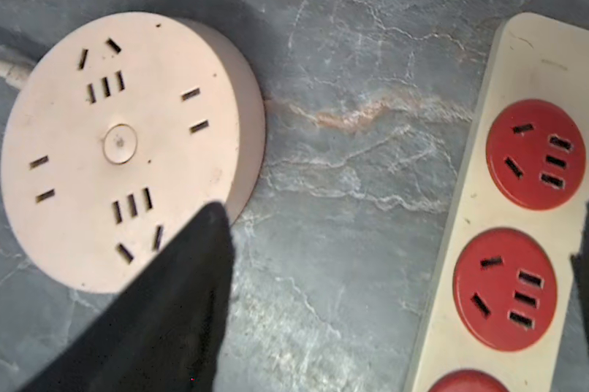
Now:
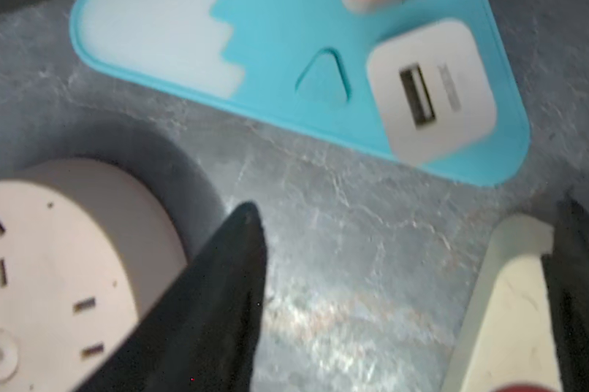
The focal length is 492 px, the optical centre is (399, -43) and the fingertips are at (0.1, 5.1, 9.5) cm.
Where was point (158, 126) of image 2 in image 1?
out of view
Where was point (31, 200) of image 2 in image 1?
[142, 24]
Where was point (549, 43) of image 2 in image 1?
out of view
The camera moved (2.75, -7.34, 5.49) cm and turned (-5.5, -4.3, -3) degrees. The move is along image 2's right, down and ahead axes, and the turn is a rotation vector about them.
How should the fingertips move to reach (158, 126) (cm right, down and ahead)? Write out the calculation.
Same point in image 1: out of view, so can't triangulate
Estimated depth ~ 18.7 cm
Right of the camera ~ -9.2 cm
Down from the camera ~ 6.0 cm
Offset = (right, down, depth) - fingertips = (-9.2, 6.0, 18.7) - (0.1, 5.1, 9.5) = (-9.3, 0.9, 9.2) cm
If I closed now, would that point be between the fingertips? no
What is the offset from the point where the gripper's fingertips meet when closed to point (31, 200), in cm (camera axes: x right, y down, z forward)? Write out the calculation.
Same point in image 1: (142, 24)
Lens distortion: small
Corrected for the turn = (142, 24) rotated by (5.5, 4.3, 3) degrees = (187, -37)
Parallax in y = -37 - 200 = -237 px
Pixels from centre = -37 - (-43) = 6 px
Depth = (focal length * move down - pixels from centre * move ahead) / parallax = (492 * (-7.34) - 6 * 5.49) / (-237) = (-3611.28 - 32.94) / (-237) = -3644.22 / (-237) = 15.4 cm
Right of the camera ~ -11.6 cm
Down from the camera ~ 7.1 cm
Offset = (right, down, depth) - fingertips = (-11.6, 7.1, 15.4) - (0.1, 5.1, 9.5) = (-11.7, 2.0, 5.9) cm
If I closed now, would that point be between the fingertips? no
